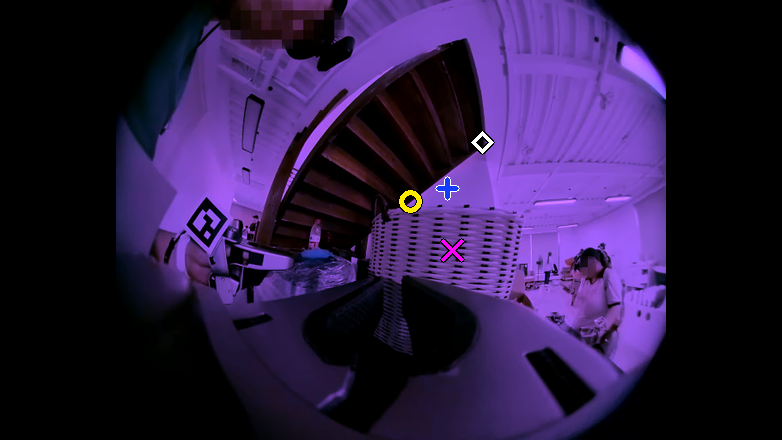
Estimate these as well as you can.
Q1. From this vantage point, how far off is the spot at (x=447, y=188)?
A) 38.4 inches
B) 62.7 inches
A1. B)

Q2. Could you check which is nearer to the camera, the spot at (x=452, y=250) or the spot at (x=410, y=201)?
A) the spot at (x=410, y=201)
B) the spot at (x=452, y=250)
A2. B)

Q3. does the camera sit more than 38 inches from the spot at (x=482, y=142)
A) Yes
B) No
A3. A)

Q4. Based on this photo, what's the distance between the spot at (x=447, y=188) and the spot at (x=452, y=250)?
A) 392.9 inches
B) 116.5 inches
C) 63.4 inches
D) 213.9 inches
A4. C)

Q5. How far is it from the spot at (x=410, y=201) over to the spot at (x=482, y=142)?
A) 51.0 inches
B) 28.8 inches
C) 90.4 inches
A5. A)

